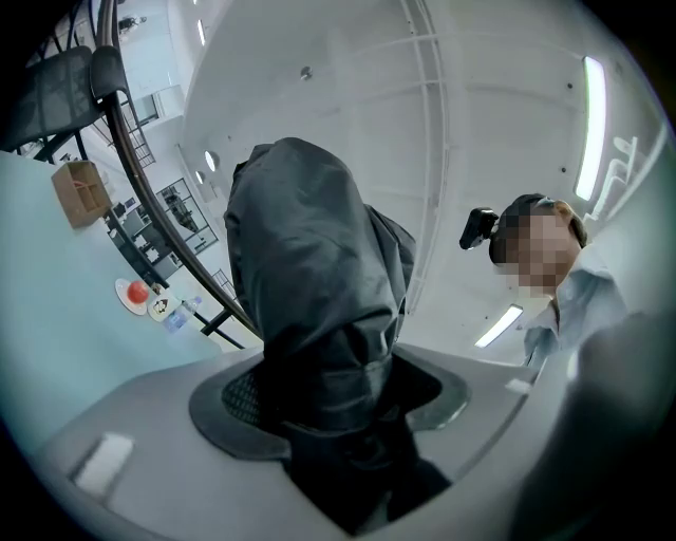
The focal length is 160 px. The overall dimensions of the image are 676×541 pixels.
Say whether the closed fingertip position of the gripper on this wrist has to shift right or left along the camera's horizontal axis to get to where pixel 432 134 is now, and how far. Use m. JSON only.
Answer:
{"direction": "right", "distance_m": 1.128}

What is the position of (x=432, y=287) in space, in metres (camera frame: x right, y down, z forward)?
(1.926, 0.402, 2.809)

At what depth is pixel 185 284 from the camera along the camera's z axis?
5205 millimetres

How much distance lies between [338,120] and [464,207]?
2276 millimetres

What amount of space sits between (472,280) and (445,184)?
5.312ft

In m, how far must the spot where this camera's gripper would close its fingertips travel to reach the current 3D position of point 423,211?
2.581

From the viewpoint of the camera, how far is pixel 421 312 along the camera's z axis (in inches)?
135.71

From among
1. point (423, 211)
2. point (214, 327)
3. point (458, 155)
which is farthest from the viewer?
point (423, 211)

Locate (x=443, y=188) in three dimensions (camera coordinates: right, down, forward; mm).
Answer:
(1374, -992, 1657)

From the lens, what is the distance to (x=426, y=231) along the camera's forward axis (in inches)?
87.29

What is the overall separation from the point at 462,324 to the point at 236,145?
7207 millimetres

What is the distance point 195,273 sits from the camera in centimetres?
73.7

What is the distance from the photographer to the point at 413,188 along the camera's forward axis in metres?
2.040

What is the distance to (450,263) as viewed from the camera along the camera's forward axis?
2.265m

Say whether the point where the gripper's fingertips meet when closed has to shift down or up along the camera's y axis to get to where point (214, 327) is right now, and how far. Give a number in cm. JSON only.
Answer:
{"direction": "down", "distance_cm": 36.1}

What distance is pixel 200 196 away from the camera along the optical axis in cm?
435.3

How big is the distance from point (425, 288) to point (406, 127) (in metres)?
2.788

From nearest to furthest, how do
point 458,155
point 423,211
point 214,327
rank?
point 214,327
point 458,155
point 423,211

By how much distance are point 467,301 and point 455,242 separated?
1.278 metres

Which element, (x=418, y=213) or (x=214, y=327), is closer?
(x=214, y=327)

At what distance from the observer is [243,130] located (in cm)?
291.2

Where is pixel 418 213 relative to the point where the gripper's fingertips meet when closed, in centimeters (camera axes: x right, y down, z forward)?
(130.1, -87.7, 211.0)

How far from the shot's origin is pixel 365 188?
8.508ft

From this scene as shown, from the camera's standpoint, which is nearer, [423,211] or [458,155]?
[458,155]

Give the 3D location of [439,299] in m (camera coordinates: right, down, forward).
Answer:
(2.156, 0.656, 2.861)

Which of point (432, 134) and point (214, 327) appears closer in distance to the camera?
point (214, 327)

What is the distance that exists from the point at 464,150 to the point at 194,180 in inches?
271.78
